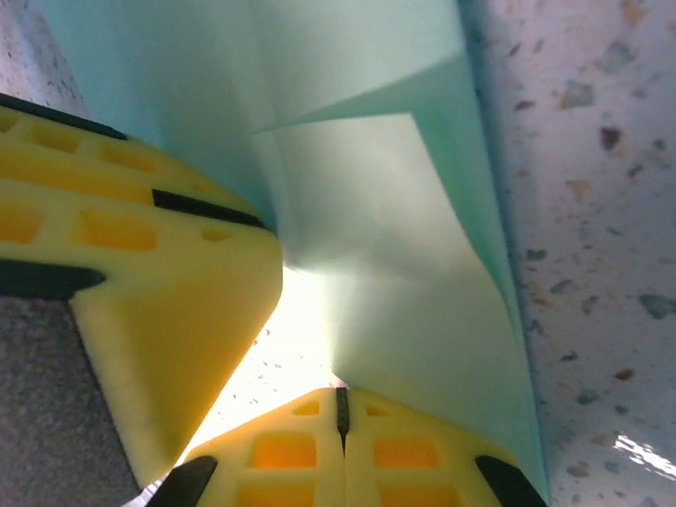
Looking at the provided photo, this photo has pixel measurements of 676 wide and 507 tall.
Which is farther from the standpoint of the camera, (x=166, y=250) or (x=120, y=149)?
(x=120, y=149)

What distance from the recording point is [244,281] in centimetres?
6.6

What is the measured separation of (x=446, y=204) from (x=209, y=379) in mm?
44

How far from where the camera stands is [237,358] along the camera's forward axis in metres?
0.07

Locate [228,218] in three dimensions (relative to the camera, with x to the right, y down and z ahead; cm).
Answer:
(-2.0, -0.7, 7.5)

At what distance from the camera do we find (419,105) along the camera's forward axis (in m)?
0.05

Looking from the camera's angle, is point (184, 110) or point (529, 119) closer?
point (529, 119)

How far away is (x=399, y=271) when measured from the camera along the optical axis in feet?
0.22

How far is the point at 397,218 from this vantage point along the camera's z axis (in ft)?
0.20

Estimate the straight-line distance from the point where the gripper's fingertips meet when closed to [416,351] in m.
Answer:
0.03

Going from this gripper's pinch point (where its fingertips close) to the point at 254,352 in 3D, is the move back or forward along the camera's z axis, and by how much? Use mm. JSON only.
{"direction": "forward", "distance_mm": 19}

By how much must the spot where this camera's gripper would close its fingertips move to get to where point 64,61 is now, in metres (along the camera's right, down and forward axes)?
(-0.068, -0.082, 0.006)

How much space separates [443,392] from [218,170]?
0.197ft

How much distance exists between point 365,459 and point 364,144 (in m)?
0.05

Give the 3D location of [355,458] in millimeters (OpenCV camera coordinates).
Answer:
(2, 30, 62)

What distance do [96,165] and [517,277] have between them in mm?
68

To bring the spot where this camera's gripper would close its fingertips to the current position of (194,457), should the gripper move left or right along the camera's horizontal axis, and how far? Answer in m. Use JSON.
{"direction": "left", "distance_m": 0.023}

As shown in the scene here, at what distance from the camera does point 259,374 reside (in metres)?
0.12

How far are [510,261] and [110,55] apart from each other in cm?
8.9

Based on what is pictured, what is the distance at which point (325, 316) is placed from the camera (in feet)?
0.28

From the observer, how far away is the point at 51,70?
0.10 metres

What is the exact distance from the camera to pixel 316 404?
0.08 meters

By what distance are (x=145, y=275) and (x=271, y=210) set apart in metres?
0.03

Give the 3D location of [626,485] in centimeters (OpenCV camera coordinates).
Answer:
(4.4, 3.5, 6.3)

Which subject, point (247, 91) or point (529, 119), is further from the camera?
point (247, 91)
